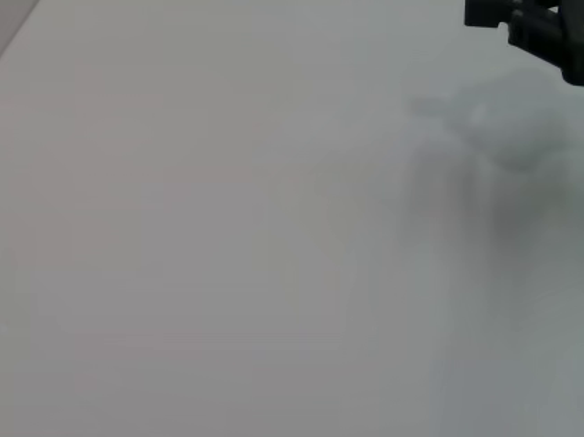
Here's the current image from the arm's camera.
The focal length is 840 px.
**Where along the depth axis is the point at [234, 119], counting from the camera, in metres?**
0.575

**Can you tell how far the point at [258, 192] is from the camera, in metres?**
0.523

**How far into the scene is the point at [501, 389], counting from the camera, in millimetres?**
411

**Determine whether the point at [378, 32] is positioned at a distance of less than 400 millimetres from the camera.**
No.

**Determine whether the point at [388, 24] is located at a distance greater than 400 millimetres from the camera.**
Yes.

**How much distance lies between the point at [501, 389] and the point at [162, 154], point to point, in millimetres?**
269

